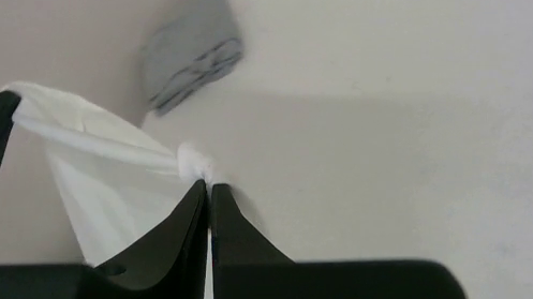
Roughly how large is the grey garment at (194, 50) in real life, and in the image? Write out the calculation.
Physical size ≈ 21.7 cm
Opposite edges: (147, 97), (232, 15)
Apparent size = √((232 - 147)² + (97 - 15)²) = 118 px
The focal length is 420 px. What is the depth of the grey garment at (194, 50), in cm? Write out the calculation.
Depth = focal length · physical size / apparent size = 420 · 21.7 / 118 = 77.2 cm
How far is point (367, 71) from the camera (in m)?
0.54
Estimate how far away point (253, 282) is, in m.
0.03
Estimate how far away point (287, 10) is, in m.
0.68
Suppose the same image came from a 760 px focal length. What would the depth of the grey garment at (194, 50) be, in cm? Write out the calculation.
Depth = focal length · physical size / apparent size = 760 · 21.7 / 118 = 139.8 cm
